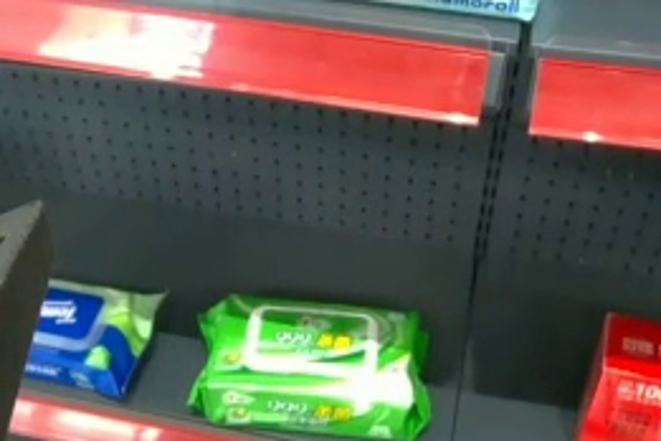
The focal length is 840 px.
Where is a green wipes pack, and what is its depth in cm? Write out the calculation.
Pixel: (310, 368)
Edges: (210, 357), (419, 377)
Apparent size = sqrt((419 - 210)^2 + (377 - 357)^2) = 210 px
Real size ≈ 17.7 cm
Distance from the camera = focal length * real size / apparent size = 840 * 17.7 / 210 = 70.8 cm
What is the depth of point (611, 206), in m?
0.695
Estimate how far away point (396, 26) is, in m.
0.446
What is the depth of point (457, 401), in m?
0.767
